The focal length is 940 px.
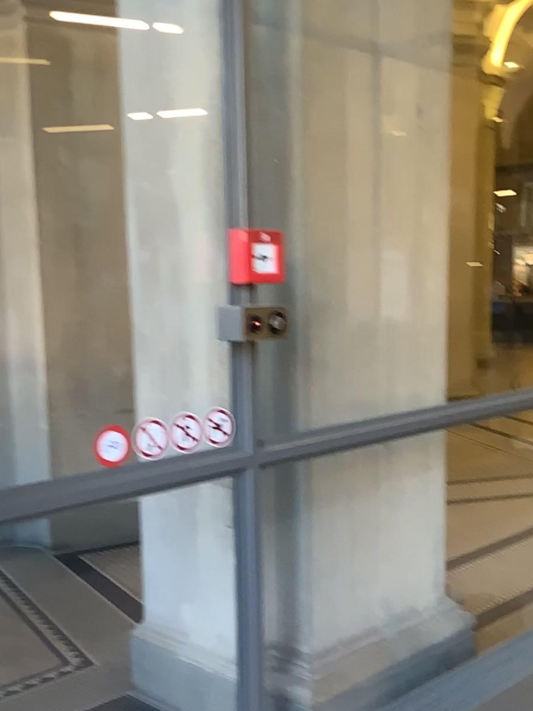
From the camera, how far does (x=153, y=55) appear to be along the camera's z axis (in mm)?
3277

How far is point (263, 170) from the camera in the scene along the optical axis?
7.92 feet

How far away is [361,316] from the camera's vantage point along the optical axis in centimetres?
339

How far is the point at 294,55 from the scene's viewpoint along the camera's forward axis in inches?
122

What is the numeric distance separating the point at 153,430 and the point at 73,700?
5.69 feet

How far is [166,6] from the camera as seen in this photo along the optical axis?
323cm

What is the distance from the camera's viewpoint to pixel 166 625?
11.6ft

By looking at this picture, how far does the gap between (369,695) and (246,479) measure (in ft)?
4.51

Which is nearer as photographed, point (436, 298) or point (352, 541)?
point (352, 541)

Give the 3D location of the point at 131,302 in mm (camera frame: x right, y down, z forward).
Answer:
(-484, -188, 3394)

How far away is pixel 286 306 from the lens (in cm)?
310

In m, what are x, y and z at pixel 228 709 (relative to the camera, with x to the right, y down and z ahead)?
(-0.13, 1.22, 3.17)

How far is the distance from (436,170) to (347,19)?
27.5 inches

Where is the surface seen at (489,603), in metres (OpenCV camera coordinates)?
(1.06, 1.18, 4.37)

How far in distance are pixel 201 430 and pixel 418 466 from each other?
154cm

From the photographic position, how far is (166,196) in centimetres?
330

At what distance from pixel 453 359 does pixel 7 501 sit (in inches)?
97.5

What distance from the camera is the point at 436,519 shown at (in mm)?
3793

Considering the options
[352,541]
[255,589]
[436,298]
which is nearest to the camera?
[255,589]

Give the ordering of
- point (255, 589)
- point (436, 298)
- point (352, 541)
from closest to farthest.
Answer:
1. point (255, 589)
2. point (352, 541)
3. point (436, 298)

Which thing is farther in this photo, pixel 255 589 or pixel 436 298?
pixel 436 298

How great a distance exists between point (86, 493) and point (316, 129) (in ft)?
5.32
